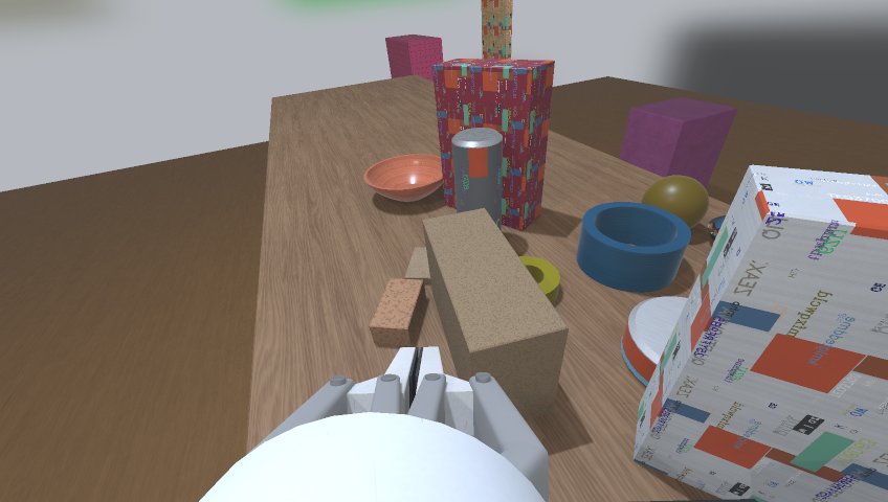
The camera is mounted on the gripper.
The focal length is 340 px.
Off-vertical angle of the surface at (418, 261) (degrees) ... 90
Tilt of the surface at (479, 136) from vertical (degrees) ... 89
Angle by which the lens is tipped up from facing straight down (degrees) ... 54
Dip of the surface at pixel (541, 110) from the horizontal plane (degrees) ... 90
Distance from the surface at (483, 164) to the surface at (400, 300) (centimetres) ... 15.9
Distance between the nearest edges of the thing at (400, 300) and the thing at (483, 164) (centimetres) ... 9.0
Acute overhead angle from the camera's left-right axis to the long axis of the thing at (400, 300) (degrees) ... 80
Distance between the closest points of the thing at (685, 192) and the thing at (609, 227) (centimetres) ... 1.2
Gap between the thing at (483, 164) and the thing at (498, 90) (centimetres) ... 1.9
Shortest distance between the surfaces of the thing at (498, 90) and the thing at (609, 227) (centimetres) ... 7.2
